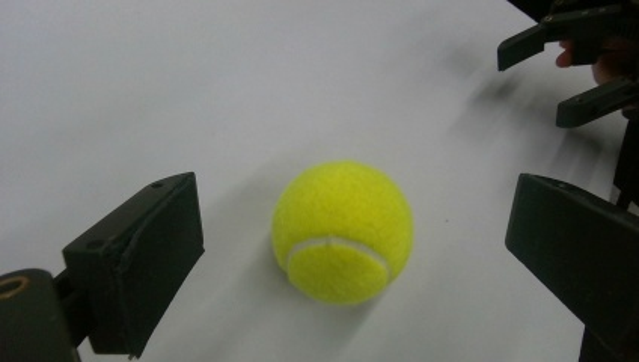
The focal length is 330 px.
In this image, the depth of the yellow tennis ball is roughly 12.6 cm.
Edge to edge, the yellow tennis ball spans 6.0 cm.
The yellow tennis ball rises 6.7 cm from the table.
